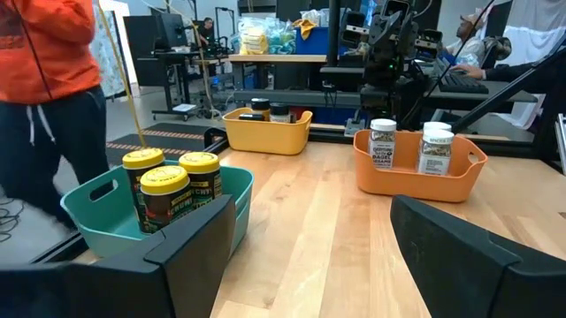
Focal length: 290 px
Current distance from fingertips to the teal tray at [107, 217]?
0.374 meters
